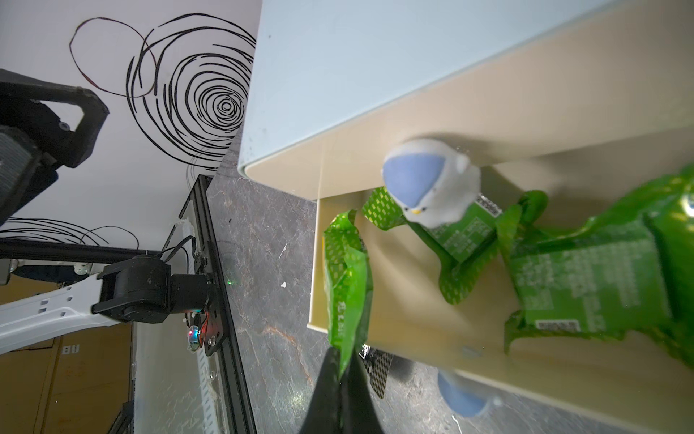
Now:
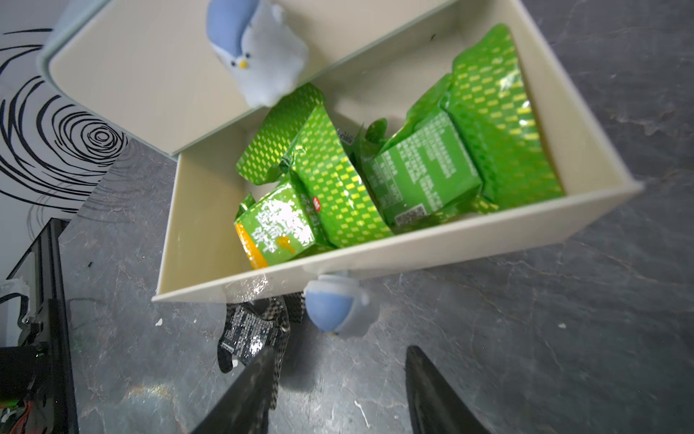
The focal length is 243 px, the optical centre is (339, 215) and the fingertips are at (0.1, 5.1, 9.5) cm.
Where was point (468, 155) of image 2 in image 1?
[667, 293]
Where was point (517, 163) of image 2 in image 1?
out of view
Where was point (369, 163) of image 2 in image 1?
[518, 259]
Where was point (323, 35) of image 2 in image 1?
[500, 150]
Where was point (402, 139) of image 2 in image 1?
[574, 247]
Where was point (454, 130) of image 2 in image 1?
[658, 259]
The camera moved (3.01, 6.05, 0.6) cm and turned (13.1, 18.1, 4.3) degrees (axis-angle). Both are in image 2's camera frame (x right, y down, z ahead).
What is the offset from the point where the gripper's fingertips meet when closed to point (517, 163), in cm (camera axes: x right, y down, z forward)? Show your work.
Same point in image 1: out of view, so can't triangulate
Estimated depth ≈ 8.6 cm
Right of the camera = (x − centre x) × depth ÷ focal length = (517 − 339) × 8.6 ÷ 243 = 6.3 cm
Down from the camera = (y − centre y) × depth ÷ focal length = (163 − 215) × 8.6 ÷ 243 = -1.8 cm
From the fingertips = (right, down, depth) − fingertips = (6.3, -1.8, 8.6) − (0.1, 5.1, 9.5) = (6.2, -6.9, -0.9) cm
Would the fingertips close on that exact spot? no
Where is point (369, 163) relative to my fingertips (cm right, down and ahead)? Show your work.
Same point in image 1: (518, 259)
Lens distortion: small
Corrected for the turn = (518, 259) rotated by (-13.1, -18.1, -4.3) degrees = (430, 298)
Disparity in y = 298 − 163 = 135 px
Pixels from centre = 298 − 215 = 83 px
Depth = (focal length × move down − pixels from centre × move ahead) ÷ disparity = (243 × 6.05 − 83 × 0.6) ÷ 135 = (1470.15 − 49.8) ÷ 135 = 1420.35 ÷ 135 = 10.5 cm
Right of the camera = (x − centre x) × depth ÷ focal length = (369 − 339) × 10.5 ÷ 243 = 1.3 cm
Down from the camera = (y − centre y) × depth ÷ focal length = (163 − 215) × 10.5 ÷ 243 = -2.2 cm
From the fingertips = (right, down, depth) − fingertips = (1.3, -2.2, 10.5) − (0.1, 5.1, 9.5) = (1.2, -7.3, 1.0) cm
Would the fingertips close on that exact spot? no
